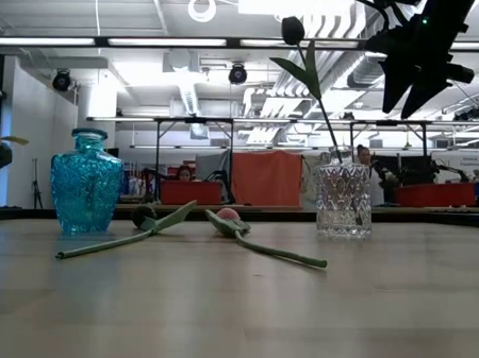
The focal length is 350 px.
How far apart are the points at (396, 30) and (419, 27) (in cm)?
3.9
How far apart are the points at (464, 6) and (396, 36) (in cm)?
8.9
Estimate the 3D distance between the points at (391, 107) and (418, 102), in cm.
5.0
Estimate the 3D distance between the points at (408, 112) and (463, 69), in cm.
9.3
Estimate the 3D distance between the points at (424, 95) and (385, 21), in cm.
12.9
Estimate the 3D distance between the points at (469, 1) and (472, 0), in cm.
0.5
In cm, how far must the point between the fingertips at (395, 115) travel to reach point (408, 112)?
2.1
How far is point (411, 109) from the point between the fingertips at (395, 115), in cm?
2.5
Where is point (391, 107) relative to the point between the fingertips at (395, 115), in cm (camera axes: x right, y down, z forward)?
-1.8, -0.8, -2.2
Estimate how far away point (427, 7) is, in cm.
49.3
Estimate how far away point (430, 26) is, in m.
0.488
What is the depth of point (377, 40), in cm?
48.6
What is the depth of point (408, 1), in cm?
51.3
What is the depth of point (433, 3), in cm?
48.4
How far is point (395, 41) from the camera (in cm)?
46.4
